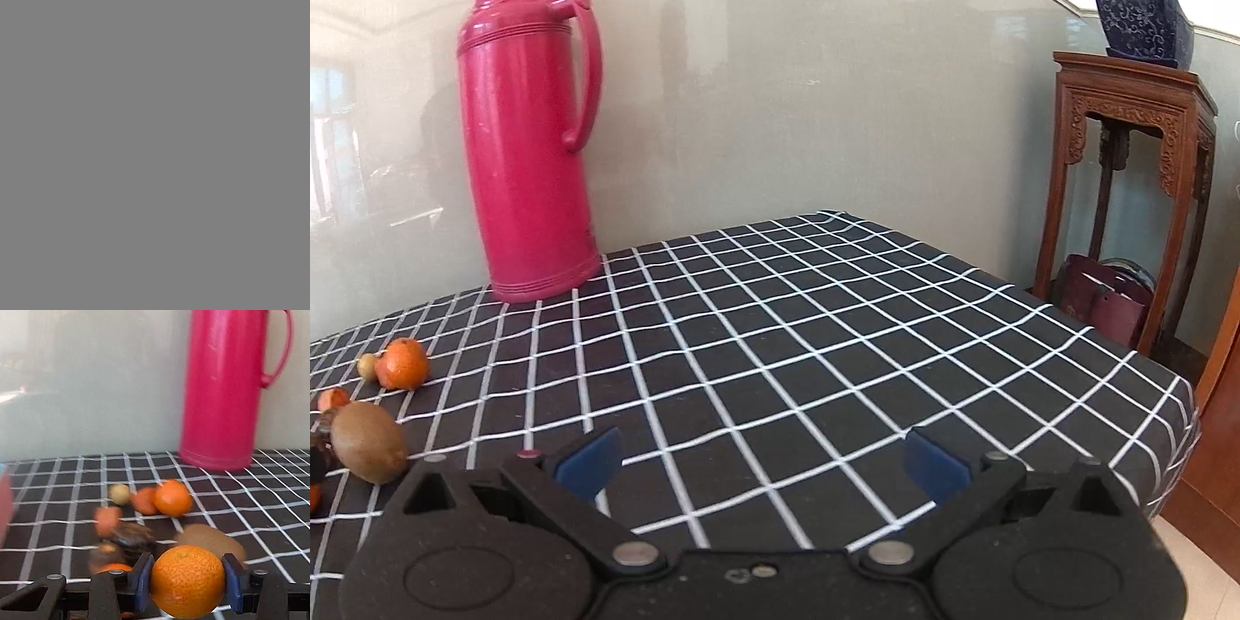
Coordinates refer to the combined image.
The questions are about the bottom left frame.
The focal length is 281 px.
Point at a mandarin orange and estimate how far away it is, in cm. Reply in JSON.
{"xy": [187, 580], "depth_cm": 11.4}
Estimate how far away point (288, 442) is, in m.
0.630
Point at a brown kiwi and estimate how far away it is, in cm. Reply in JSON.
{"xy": [211, 541], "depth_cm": 21.7}
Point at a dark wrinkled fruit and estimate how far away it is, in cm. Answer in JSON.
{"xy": [132, 539], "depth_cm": 23.9}
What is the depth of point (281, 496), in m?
0.396
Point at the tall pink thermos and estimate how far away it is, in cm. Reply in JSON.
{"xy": [226, 365], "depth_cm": 39.8}
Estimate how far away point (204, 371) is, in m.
0.411
